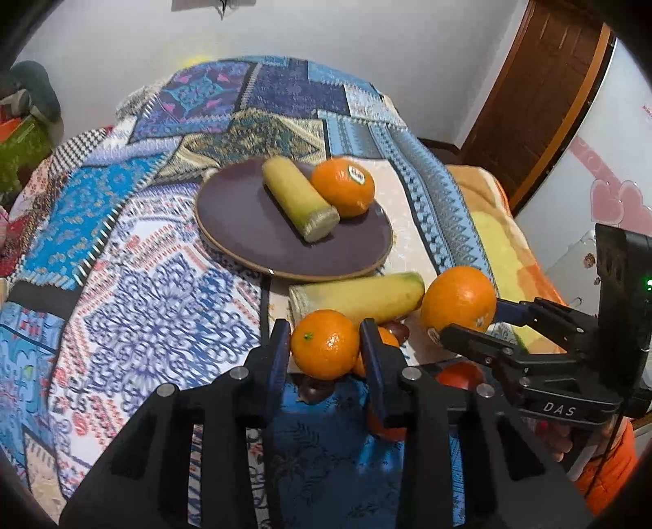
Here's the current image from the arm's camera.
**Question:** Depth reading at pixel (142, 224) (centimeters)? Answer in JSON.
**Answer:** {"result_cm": 18.8}

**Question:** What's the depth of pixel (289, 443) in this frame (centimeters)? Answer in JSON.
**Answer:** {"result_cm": 11.3}

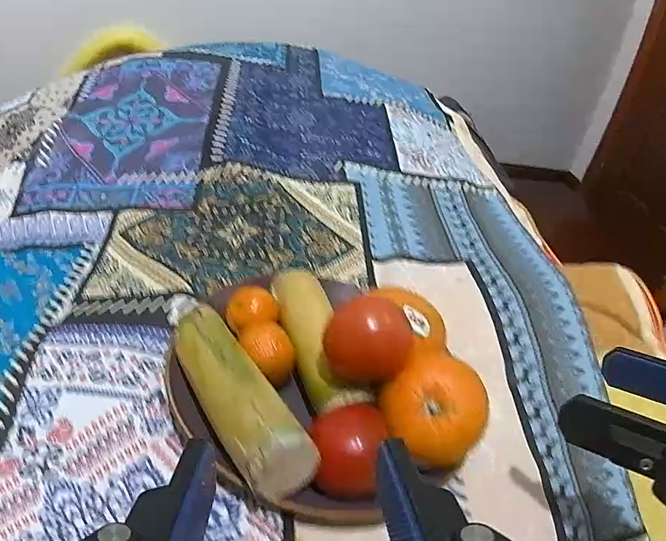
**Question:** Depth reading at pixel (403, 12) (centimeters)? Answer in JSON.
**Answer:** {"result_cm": 132.0}

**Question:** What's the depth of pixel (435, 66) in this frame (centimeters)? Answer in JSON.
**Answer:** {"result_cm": 151.1}

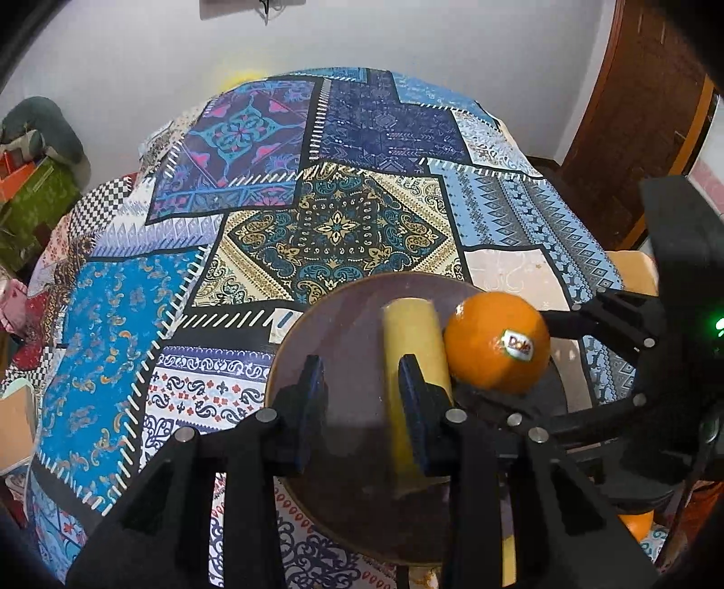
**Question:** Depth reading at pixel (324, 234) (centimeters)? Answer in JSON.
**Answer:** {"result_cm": 24.1}

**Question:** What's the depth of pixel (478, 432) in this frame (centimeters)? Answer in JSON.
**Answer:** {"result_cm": 6.8}

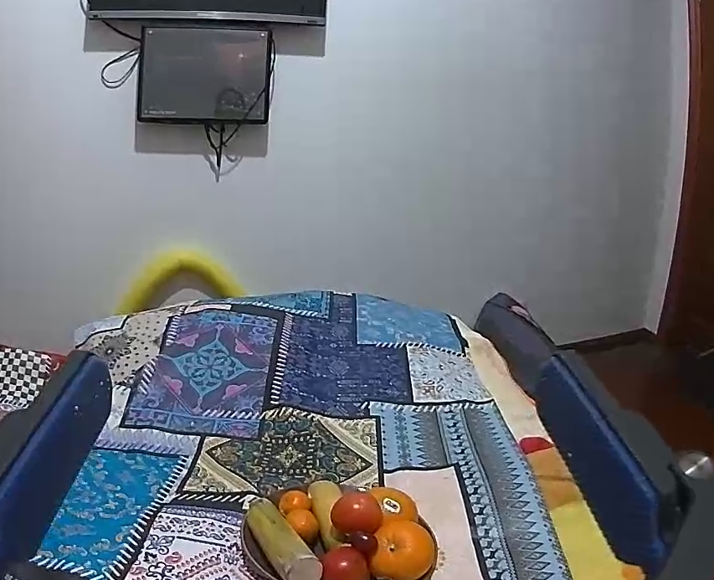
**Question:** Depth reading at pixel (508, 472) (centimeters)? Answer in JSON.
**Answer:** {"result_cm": 56.7}

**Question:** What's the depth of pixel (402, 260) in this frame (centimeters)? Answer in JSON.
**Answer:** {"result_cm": 178.6}

